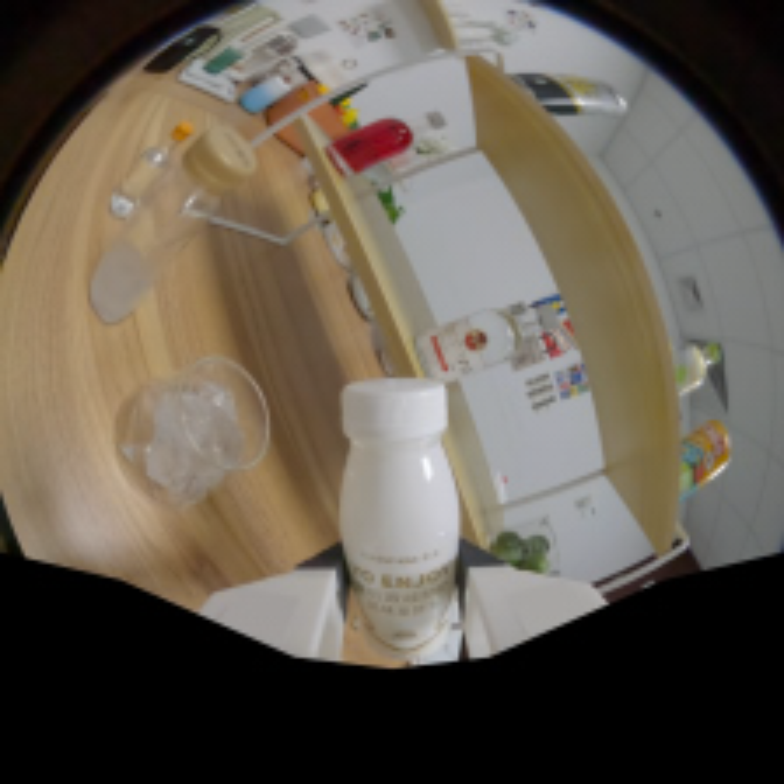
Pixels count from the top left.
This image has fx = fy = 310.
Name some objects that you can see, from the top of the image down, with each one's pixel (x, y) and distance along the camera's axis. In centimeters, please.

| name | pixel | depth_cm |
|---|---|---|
| red bottle | [376, 141] | 17.3 |
| wooden shelf | [575, 222] | 18.3 |
| wooden shelf | [379, 260] | 19.8 |
| glass of ice | [180, 435] | 11.9 |
| green limes | [537, 544] | 19.5 |
| green limes | [509, 547] | 20.4 |
| green limes | [537, 561] | 18.9 |

